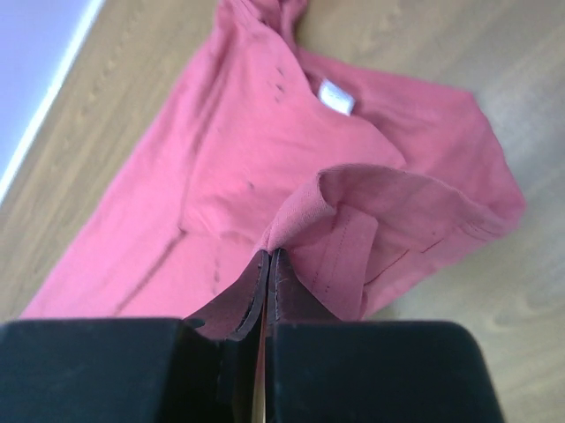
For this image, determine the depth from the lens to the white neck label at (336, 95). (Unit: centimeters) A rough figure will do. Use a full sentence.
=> The white neck label at (336, 95) sits 26cm from the camera.
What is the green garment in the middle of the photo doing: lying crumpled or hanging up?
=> Lying crumpled, but it's pink, not green
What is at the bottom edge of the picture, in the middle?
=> Dark gripper fingers
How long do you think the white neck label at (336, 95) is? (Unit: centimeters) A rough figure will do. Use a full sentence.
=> The span of the white neck label at (336, 95) along its longest direction is 3cm.
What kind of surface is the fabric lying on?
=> It is lying on a brownish surface that looks like wood.
